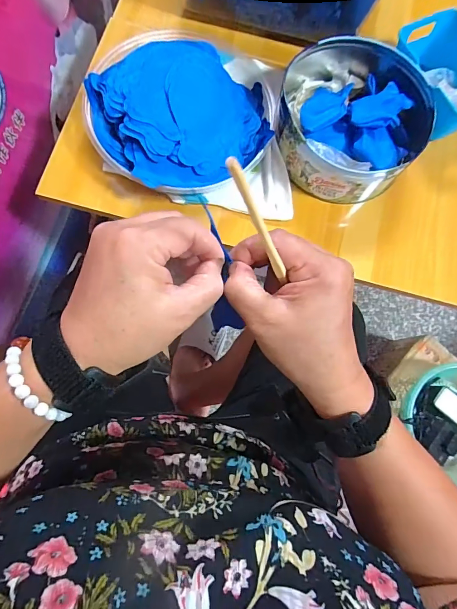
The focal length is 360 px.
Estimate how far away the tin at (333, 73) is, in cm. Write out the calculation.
Opposite edges: (355, 36), (355, 204)
True span: about 22.2 cm
Apparent span = 204 - 36 = 168 px
Distance from the camera = focal length * true span / apparent span = 360 * 22.2 / 168 = 47.6 cm
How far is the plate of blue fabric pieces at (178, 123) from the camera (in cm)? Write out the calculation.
Opposite edges: (84, 112), (271, 112)
True span: about 24.0 cm
Apparent span = 271 - 84 = 187 px
Distance from the camera = focal length * true span / apparent span = 360 * 24.0 / 187 = 46.2 cm
